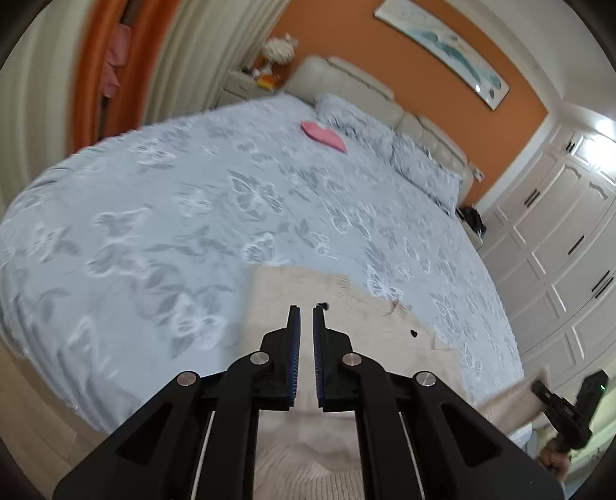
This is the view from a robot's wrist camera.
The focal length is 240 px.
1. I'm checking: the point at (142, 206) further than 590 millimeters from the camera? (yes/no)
No
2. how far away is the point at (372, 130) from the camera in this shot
Roughly 1440 millimeters from the viewpoint.
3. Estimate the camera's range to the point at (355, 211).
Depth: 688 millimeters.
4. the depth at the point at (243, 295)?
It's about 321 millimeters away.
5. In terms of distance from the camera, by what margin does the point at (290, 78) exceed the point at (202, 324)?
That's about 1291 millimeters.
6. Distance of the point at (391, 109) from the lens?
Approximately 1612 millimeters.
